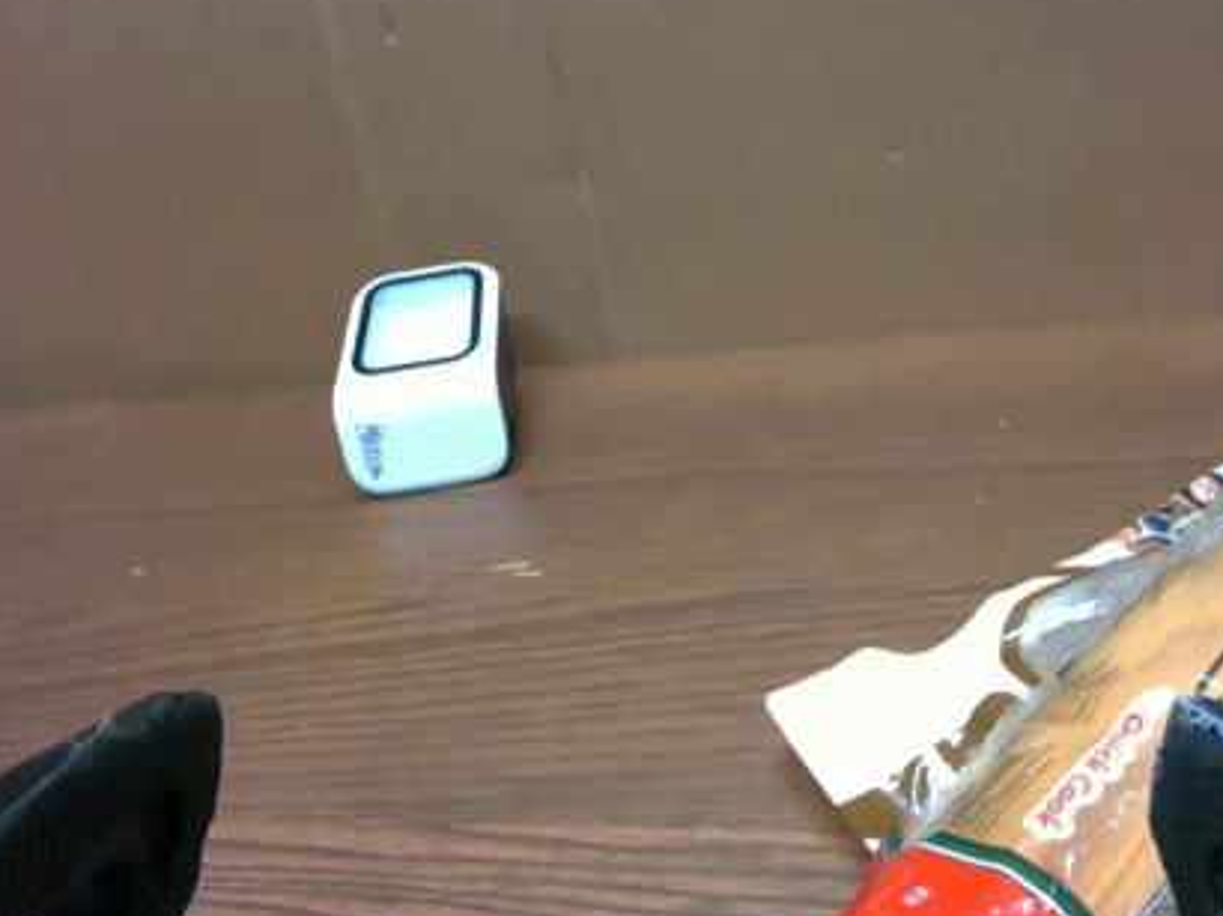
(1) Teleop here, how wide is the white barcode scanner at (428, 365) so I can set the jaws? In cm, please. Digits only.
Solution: 9.5
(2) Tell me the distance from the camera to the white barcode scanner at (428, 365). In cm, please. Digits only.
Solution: 53.1
